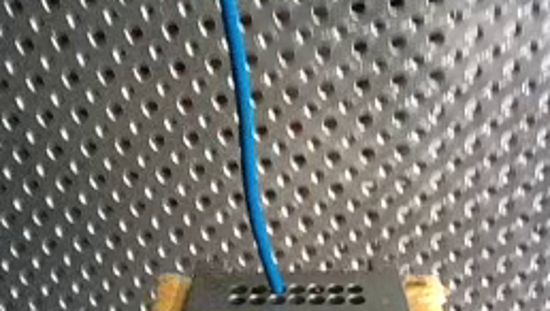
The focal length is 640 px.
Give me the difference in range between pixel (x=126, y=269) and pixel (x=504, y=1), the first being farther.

Close to 6.9 centimeters.

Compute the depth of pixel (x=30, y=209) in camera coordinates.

Maybe 39.1 centimeters.

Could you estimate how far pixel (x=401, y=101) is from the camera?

35.9 centimeters.

